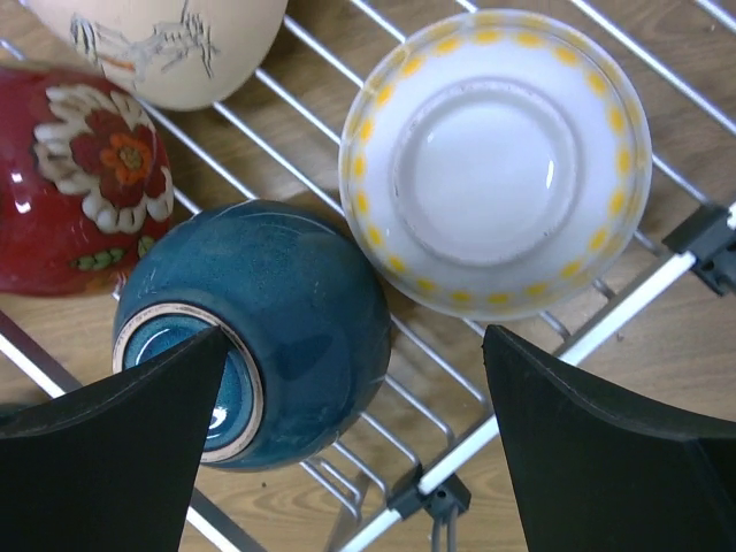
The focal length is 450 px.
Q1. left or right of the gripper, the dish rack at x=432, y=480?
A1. right

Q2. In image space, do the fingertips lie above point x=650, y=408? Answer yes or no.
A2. yes

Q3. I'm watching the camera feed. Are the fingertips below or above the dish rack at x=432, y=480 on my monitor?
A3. above

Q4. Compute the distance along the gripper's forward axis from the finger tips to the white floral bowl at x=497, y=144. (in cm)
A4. 3.3 centimetres

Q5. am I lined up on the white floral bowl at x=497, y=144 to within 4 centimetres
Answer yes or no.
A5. no

